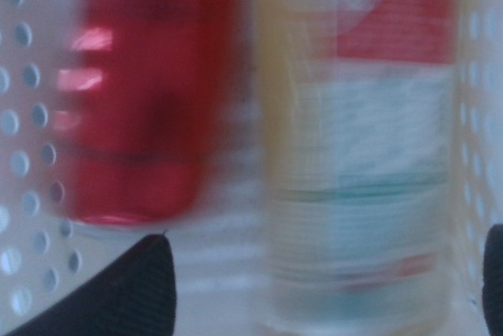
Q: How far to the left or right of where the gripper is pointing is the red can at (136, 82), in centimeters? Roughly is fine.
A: left 7 centimeters
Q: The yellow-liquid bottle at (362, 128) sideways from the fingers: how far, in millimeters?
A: right 15 millimeters
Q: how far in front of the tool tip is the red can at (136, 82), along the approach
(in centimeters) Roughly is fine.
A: 8 centimeters
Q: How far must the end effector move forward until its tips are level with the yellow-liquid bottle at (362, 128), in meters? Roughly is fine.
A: 0.08 meters
